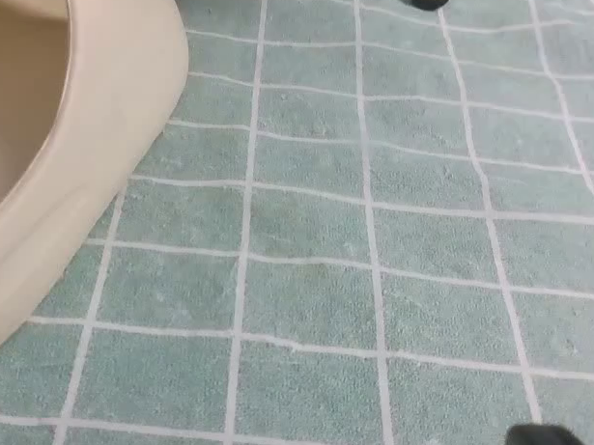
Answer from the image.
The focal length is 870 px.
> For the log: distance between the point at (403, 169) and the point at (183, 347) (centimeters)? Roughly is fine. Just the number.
14
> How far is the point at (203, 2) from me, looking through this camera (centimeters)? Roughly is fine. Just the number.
48
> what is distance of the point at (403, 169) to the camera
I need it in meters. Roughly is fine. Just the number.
0.37
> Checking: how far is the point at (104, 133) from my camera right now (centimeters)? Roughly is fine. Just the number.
29
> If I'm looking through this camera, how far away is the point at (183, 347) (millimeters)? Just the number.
282
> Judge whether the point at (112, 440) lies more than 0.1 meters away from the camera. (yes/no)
yes
